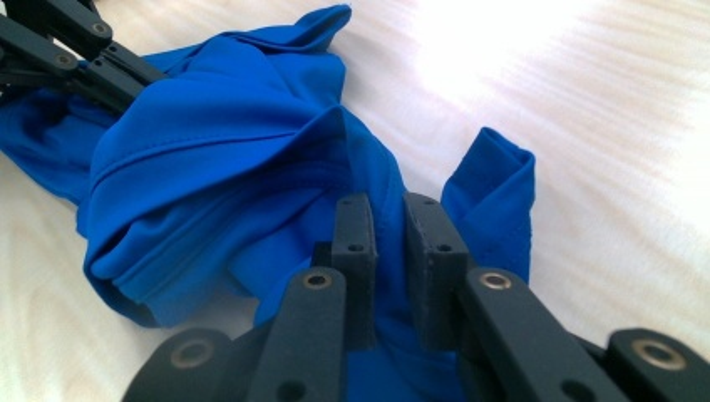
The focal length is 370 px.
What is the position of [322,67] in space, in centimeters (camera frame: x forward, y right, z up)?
(17.1, -1.5, 6.2)

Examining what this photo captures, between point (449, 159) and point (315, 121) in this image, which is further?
point (449, 159)

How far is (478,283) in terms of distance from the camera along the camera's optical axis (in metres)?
0.067

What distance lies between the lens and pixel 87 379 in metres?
0.124

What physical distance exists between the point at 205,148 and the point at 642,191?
0.162 meters

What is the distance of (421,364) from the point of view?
0.093 metres

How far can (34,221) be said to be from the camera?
0.542ft

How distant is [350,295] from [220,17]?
0.246 meters

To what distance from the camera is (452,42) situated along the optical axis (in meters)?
0.209

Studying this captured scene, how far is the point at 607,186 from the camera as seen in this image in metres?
0.146

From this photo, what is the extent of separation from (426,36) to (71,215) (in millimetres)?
207

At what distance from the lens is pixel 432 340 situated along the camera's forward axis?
0.077 meters

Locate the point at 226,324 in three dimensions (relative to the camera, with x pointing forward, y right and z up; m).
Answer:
(0.115, -0.040, -0.039)

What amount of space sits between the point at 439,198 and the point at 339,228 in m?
0.072

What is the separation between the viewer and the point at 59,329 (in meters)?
0.135

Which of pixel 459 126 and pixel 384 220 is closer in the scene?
pixel 384 220

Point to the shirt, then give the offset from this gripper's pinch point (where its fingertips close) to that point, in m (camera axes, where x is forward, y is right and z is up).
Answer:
[218, 168], offset (-0.014, -0.045, 0.015)

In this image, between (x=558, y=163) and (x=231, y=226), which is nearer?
(x=231, y=226)
